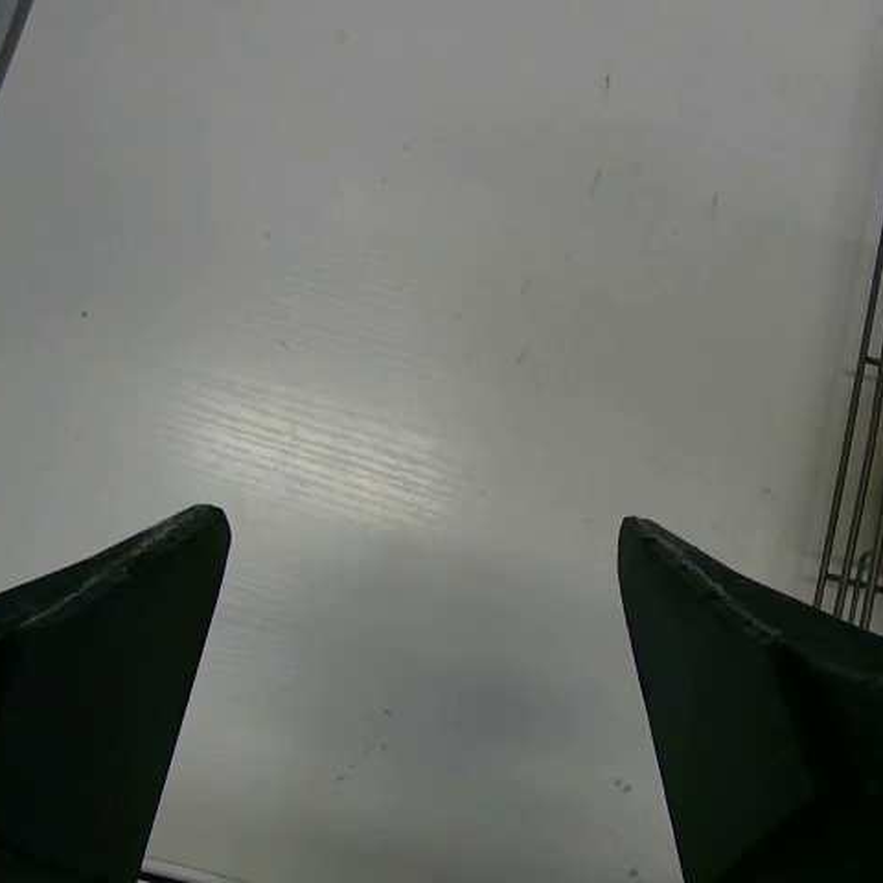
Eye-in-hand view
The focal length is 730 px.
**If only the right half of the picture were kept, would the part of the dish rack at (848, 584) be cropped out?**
No

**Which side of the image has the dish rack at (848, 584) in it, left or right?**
Right

